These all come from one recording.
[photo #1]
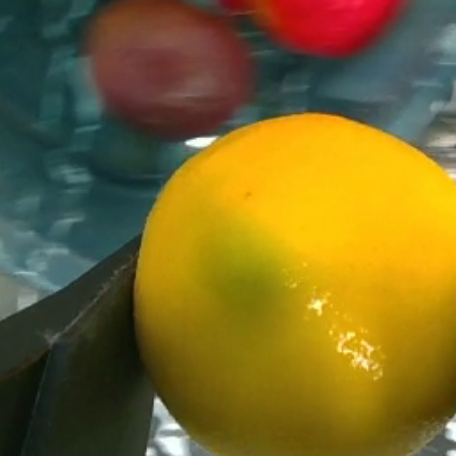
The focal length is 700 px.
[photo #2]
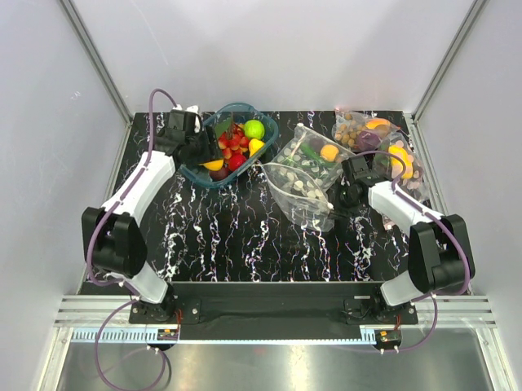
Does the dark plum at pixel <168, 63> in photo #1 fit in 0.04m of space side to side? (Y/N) N.
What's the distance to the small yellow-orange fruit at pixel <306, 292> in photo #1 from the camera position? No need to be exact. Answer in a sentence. From the lens, the small yellow-orange fruit at pixel <306, 292> in photo #1 is about 0.10m away.
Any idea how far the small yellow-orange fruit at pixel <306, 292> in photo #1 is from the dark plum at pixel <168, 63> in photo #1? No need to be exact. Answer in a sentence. Between the small yellow-orange fruit at pixel <306, 292> in photo #1 and the dark plum at pixel <168, 63> in photo #1, the distance is 0.18m.
